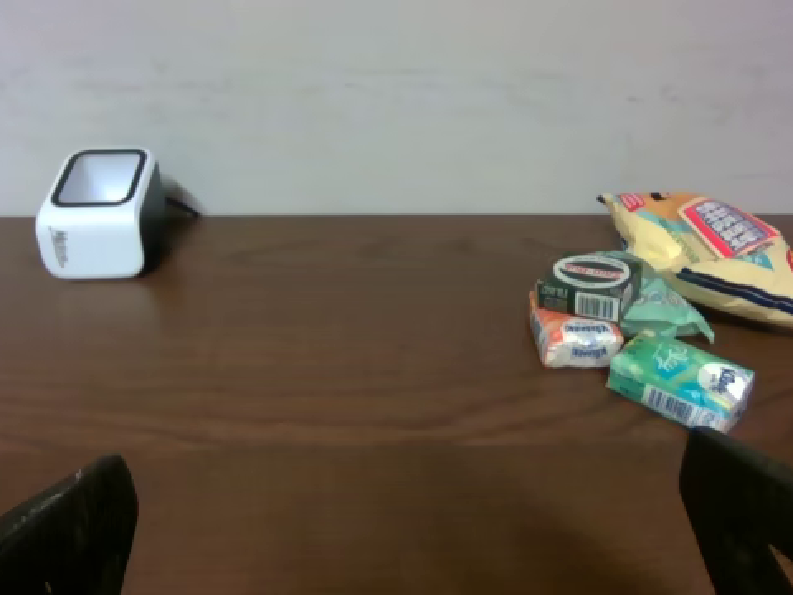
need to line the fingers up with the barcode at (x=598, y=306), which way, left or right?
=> Right.
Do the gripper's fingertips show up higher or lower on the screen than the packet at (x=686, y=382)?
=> Lower.
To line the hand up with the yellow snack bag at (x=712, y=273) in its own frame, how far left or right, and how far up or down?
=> 23.1 cm right, 7.6 cm down.
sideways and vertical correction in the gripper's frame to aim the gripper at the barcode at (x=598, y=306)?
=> 14.6 cm right, 9.6 cm down.
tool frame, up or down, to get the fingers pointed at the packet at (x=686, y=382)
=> Down.
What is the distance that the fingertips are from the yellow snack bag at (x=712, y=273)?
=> 37.8 cm.
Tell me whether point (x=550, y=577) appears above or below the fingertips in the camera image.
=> Below.
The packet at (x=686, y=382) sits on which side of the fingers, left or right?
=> Right.
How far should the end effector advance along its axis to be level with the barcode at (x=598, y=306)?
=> 27.6 cm.
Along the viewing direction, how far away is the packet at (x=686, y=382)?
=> 32.7 cm.
